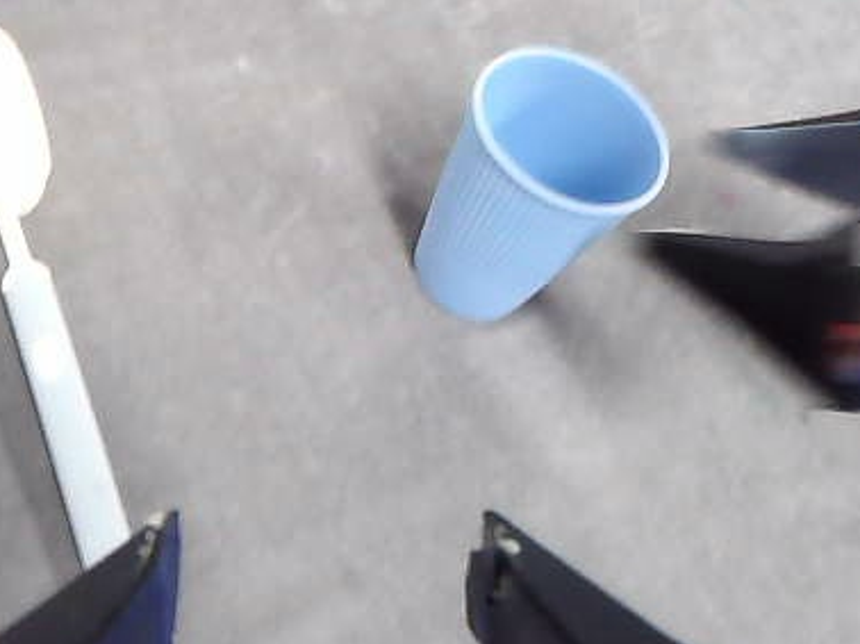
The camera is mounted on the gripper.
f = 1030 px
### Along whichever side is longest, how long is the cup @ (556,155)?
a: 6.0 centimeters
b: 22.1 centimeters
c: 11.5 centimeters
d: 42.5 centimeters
c

